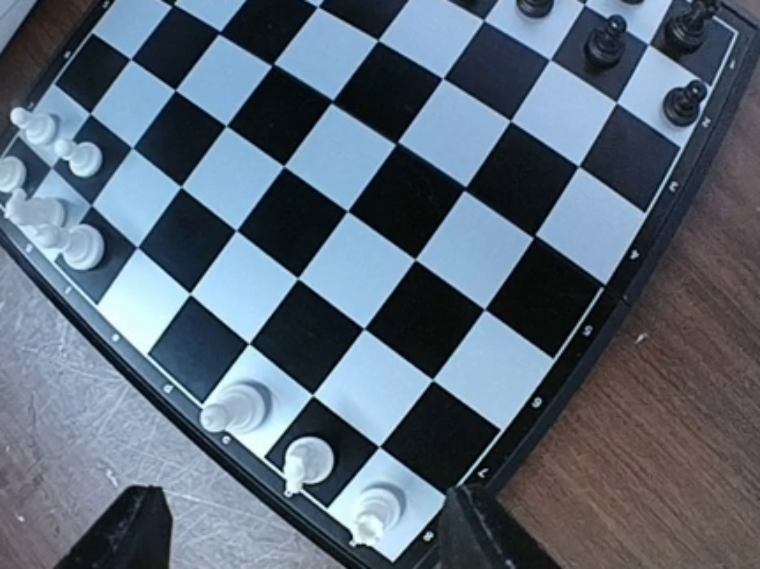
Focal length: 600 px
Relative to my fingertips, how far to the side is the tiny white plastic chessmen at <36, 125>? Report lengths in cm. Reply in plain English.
To be in line with the tiny white plastic chessmen at <36, 125>, the fingertips should slide 12.4 centimeters left.
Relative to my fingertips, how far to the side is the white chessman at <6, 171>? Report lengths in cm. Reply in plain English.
To be in line with the white chessman at <6, 171>, the fingertips should slide 13.9 centimeters left.
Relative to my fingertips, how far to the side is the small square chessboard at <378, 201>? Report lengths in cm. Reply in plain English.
To be in line with the small square chessboard at <378, 201>, the fingertips should slide 2.9 centimeters right.
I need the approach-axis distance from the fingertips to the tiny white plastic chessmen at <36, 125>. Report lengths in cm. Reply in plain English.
The approach-axis offset between the TCP and the tiny white plastic chessmen at <36, 125> is 19.2 centimeters.
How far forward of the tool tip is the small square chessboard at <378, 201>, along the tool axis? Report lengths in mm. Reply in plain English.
The approach-axis offset between the TCP and the small square chessboard at <378, 201> is 143 millimeters.
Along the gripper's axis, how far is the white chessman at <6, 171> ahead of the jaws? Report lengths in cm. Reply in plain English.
To be level with the white chessman at <6, 171>, the gripper must still advance 18.2 centimeters.
